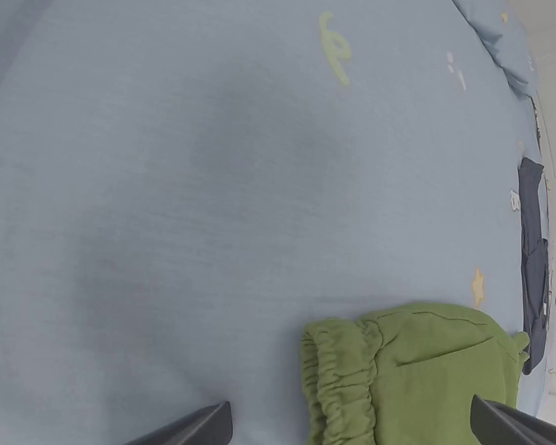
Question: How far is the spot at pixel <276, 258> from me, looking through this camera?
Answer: Close to 3.9 in.

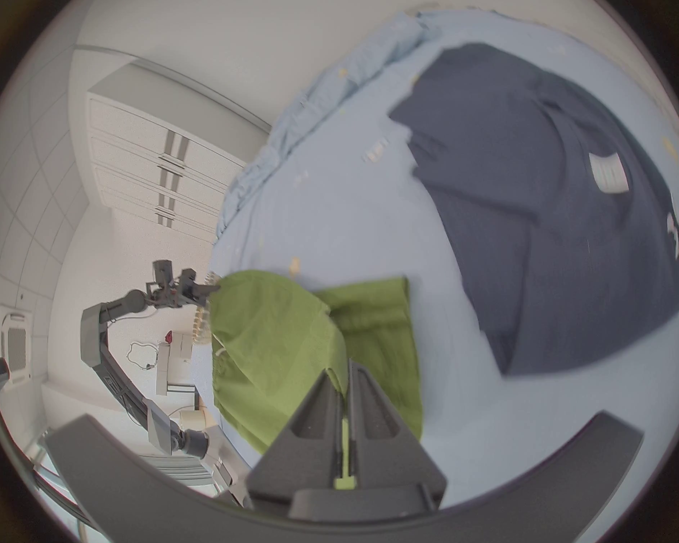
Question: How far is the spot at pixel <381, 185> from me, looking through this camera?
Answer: Close to 9.3 in.

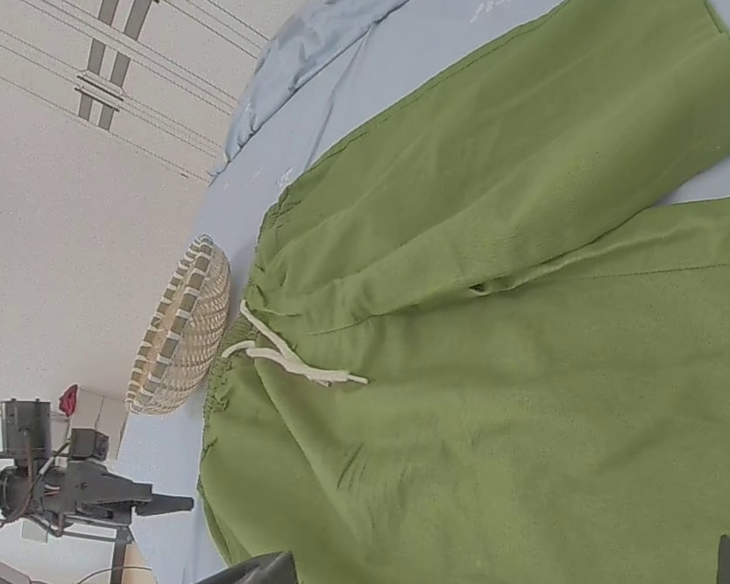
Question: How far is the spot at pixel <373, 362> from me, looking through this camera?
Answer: Close to 11.5 in.

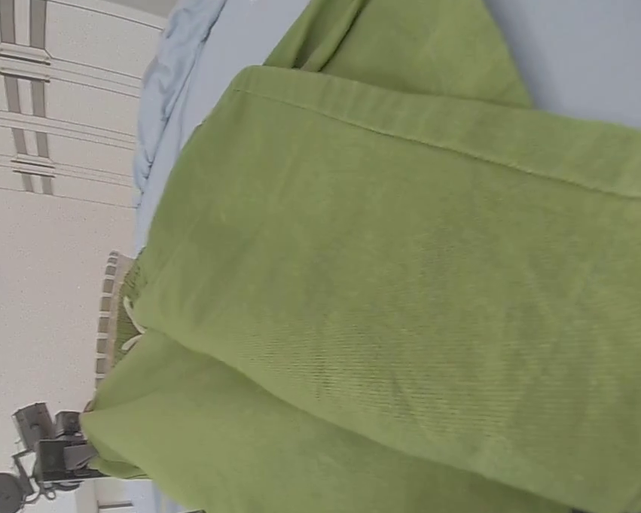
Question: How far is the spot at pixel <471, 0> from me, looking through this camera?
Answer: Close to 4.1 in.

